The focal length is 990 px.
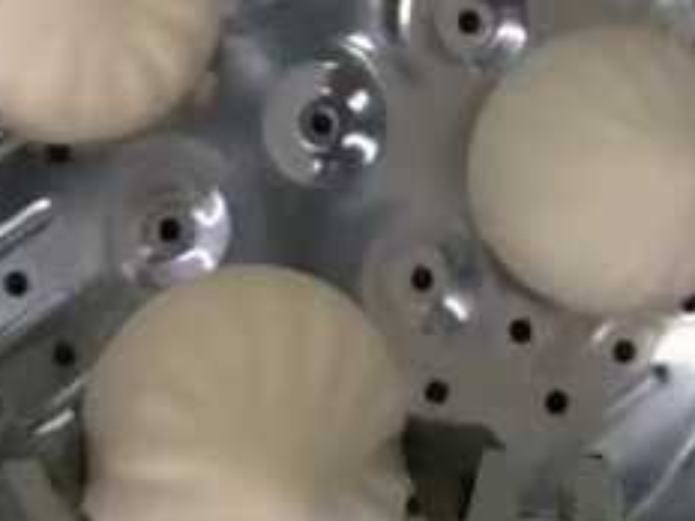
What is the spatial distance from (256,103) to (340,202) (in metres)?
0.036

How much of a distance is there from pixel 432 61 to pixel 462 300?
0.219ft

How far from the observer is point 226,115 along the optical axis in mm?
268

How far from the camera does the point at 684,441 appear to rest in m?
0.280

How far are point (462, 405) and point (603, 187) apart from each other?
72 mm

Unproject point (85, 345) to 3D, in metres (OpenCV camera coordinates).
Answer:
(-0.072, 0.023, 0.264)

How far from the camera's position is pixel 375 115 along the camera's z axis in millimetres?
273

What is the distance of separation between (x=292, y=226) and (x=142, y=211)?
4.1 centimetres

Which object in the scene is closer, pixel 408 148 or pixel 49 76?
pixel 49 76

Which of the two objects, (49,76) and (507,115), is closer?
(49,76)

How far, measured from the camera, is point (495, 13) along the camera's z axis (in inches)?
10.85

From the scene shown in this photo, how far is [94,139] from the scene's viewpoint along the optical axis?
0.245 metres

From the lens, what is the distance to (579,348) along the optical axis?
290 mm

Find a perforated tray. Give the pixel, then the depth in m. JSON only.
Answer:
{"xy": [310, 130], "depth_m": 0.271}

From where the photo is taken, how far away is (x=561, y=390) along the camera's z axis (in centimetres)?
29.3

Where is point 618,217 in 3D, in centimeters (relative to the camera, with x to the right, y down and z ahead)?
(6.7, -1.1, 25.6)

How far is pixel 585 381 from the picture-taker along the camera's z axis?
29.0cm
